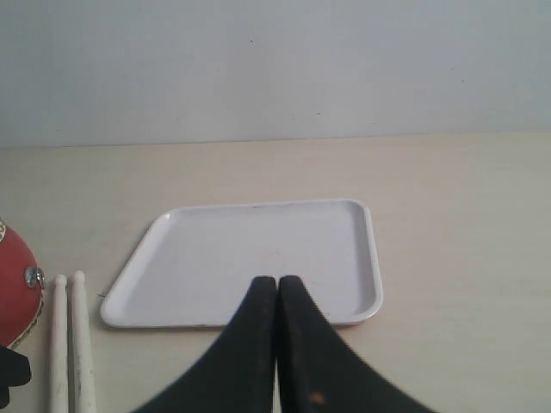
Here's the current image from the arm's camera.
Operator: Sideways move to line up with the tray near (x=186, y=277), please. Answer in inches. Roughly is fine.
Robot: left: 3
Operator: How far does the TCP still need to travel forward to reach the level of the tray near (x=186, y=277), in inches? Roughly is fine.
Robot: 11
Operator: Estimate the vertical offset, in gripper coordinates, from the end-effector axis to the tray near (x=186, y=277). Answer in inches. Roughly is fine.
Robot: down: 6
